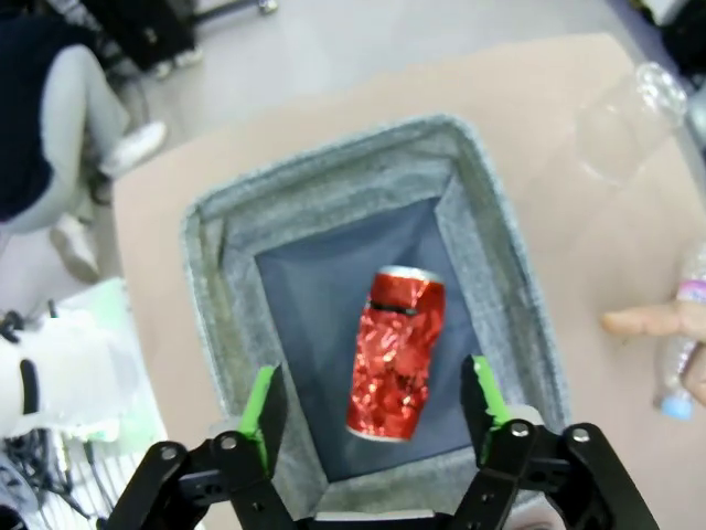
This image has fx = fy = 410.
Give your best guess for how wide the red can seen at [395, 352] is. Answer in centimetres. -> It measures about 5.5cm.
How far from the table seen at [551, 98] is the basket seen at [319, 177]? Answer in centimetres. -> It's about 24.8cm.
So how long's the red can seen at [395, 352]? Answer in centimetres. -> Around 12.3cm long.
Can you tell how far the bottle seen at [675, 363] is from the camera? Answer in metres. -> It's 0.277m away.
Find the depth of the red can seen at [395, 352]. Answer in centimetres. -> Close to 28.2cm.
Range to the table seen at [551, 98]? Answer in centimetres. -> 34.5cm or so.
